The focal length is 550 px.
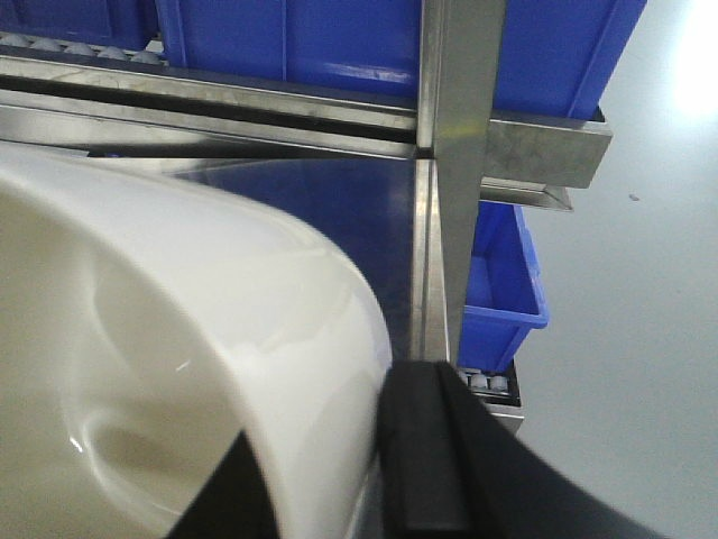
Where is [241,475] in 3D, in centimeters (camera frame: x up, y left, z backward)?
(-3.2, 1.6, -7.9)

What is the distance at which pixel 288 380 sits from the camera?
81 millimetres

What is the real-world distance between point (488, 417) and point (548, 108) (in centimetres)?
52.9

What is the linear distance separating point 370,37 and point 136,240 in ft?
1.588

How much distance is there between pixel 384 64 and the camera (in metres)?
0.545

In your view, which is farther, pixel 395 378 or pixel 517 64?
pixel 517 64

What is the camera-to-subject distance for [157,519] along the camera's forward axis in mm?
167

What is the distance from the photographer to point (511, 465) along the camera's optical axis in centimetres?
7.8

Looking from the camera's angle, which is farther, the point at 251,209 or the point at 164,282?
the point at 251,209

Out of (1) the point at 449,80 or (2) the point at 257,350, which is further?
(1) the point at 449,80

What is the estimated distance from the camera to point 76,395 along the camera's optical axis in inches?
6.72

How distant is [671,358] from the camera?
4.551 feet

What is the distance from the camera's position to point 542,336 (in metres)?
1.414

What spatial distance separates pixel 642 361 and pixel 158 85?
1.301m

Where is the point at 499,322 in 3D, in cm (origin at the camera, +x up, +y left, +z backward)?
(-12.9, -25.2, -97.1)

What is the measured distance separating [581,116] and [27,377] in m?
0.547

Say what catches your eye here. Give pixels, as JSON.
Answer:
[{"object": "roller shelf", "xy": [80, 48]}]

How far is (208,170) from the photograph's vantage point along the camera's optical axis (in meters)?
0.508
